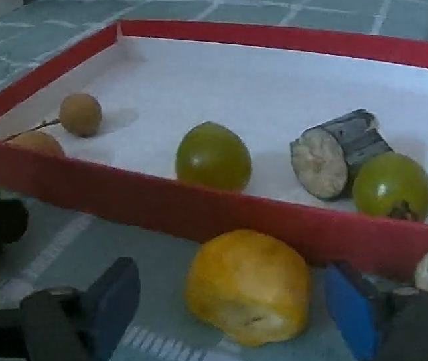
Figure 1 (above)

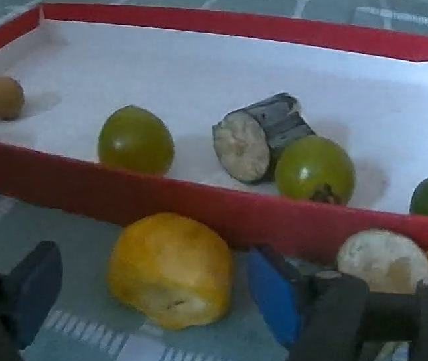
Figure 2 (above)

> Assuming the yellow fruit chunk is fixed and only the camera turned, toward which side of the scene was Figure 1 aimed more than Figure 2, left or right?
Left.
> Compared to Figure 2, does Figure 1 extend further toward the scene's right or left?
Left.
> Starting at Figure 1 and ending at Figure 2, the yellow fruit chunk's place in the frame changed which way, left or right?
Left.
